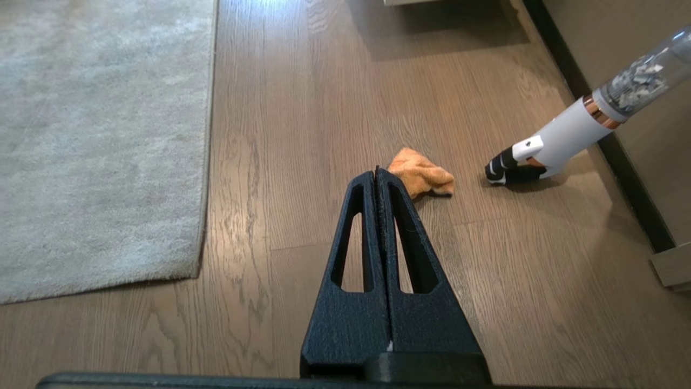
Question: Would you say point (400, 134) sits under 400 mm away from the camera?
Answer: No.

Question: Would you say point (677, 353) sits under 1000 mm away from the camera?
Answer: Yes.

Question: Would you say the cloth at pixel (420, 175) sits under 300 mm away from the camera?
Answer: No.

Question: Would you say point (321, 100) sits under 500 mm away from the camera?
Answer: No.

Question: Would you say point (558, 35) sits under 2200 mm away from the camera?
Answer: Yes.

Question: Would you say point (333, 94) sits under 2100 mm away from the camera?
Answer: Yes.

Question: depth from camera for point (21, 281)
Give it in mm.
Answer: 706 mm.

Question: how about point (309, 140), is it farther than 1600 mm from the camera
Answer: No.

